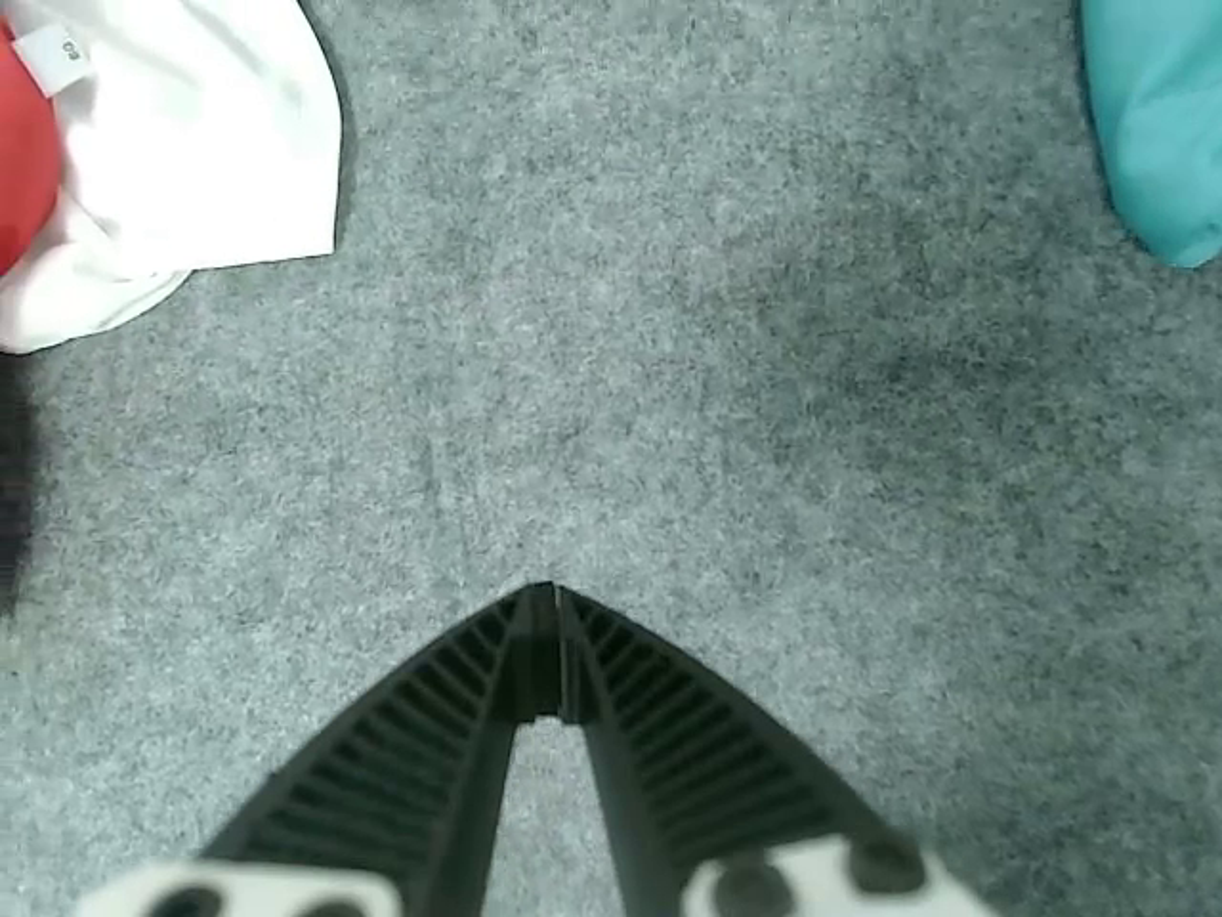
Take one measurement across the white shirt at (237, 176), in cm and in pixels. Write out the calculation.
Real size ≈ 7.7 cm
Edges: (65, 176), (338, 176)
Size in pixels = 338 - 65 = 273 px
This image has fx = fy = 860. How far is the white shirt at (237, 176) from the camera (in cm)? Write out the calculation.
Distance from the camera = focal length × real size / size in pixels = 860 × 7.7 / 273 = 24.3 cm
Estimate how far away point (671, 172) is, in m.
0.24
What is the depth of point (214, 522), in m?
0.26
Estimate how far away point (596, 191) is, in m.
0.25
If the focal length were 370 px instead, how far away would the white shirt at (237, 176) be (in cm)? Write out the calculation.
Distance from the camera = focal length × real size / size in pixels = 370 × 7.7 / 273 = 10.4 cm
